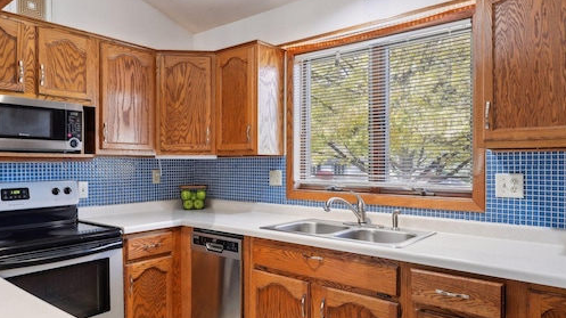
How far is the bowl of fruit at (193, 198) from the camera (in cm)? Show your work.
Opposite edges: (179, 196), (206, 196)
True size ≈ 21.5 cm
Apparent size = 206 - 179 = 27 px
Focal length ≈ 410 px
Depth = focal length × true size / apparent size = 410 × 21.5 / 27 = 326.5 cm
